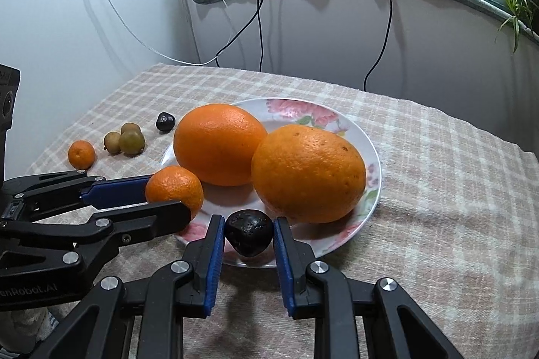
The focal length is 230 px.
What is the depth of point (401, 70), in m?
0.355
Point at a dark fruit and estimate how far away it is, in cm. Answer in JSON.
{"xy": [249, 229], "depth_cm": 10.9}
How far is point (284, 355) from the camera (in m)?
0.101
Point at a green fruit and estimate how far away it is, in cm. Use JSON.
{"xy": [132, 143], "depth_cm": 25.0}
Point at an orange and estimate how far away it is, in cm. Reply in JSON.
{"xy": [308, 173], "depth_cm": 11.2}
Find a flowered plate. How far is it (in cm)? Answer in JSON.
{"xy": [274, 112], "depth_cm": 23.4}
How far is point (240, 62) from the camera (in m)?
0.562
